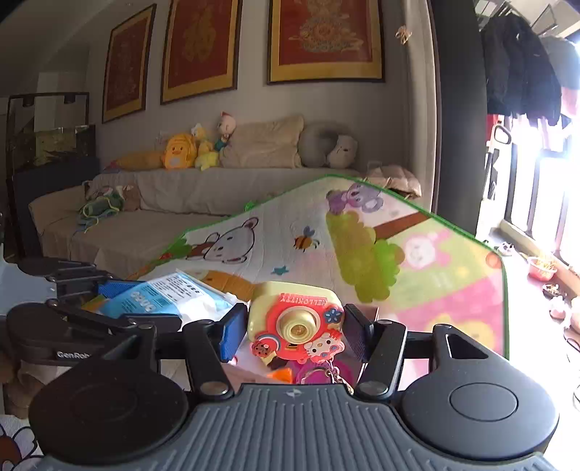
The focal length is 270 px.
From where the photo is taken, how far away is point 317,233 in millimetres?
695

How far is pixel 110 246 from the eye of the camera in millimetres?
1076

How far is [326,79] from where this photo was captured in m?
1.31

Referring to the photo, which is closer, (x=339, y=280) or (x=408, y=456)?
(x=408, y=456)

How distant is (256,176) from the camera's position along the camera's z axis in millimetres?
1378

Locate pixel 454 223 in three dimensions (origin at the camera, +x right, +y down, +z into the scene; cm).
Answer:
(69.4, -9.6, 101.5)

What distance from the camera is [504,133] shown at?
1.12 m

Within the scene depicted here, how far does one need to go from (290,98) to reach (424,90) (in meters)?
0.88

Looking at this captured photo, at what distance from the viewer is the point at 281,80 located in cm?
138.7

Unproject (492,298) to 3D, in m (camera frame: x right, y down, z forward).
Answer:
(0.355, 0.095, 0.380)

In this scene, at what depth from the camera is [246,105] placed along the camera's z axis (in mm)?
1504

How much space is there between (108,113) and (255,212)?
7.294 feet

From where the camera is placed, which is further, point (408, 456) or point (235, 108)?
point (235, 108)

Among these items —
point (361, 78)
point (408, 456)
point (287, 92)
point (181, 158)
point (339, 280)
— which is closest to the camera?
point (408, 456)

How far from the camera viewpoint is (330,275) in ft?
2.01

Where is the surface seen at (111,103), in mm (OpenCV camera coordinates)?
(-1706, -1337, 1852)

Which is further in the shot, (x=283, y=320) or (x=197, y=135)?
(x=197, y=135)

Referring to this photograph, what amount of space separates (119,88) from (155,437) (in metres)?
2.76

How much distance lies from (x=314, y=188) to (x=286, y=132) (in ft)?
2.41

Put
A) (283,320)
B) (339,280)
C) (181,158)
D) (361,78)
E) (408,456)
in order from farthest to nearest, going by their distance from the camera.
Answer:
(181,158), (361,78), (339,280), (283,320), (408,456)

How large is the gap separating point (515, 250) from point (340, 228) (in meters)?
2.78

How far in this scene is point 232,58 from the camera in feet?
4.67

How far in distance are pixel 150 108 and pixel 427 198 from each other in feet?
6.72
